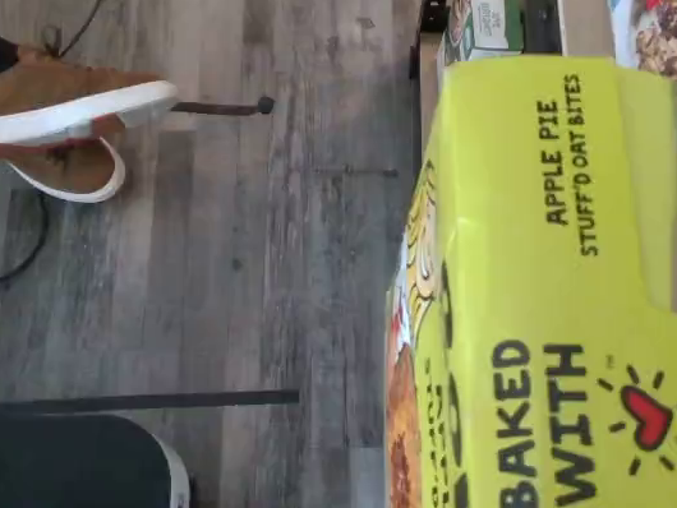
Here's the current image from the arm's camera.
The spot at pixel (211, 355) appears at a camera distance of 109 centimeters.
The depth of the spot at pixel (256, 72) is 127 centimeters.
The z-distance from the camera to the spot at pixel (309, 130) is 123 centimeters.
From the lens, the spot at pixel (162, 203) is about 118 centimeters away.
In camera coordinates, the spot at pixel (74, 324) has a depth of 111 centimeters.
The spot at pixel (334, 209) is at a depth of 118 centimeters.
